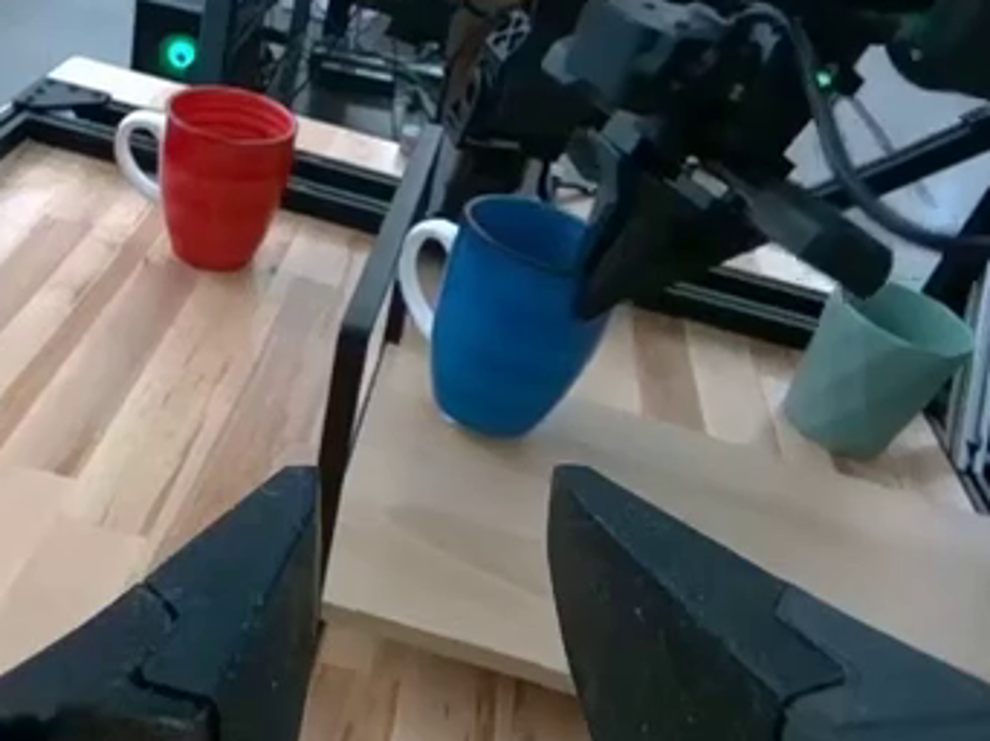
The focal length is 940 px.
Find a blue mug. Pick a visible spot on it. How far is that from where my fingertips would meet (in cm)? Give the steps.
Where the fingertips would meet: pixel (449, 510), depth: about 11.0 cm
Blue mug: pixel (513, 340), depth: about 44.6 cm
Forward = object depth - fingertip depth = 44.6 - 11.0 = 33.6 cm
Right of the fingertips: about 6.2 cm
Down from the fingertips: about -2.2 cm
Distance = sqrt(forward^2 + right^2 + down^2) = sqrt(33.6^2 + 6.2^2 + (-2.2)^2) = 34.2 cm
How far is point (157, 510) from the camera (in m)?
0.472
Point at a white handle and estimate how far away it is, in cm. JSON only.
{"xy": [146, 120], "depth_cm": 62.3}
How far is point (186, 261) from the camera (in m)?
0.654
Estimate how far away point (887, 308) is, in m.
0.633
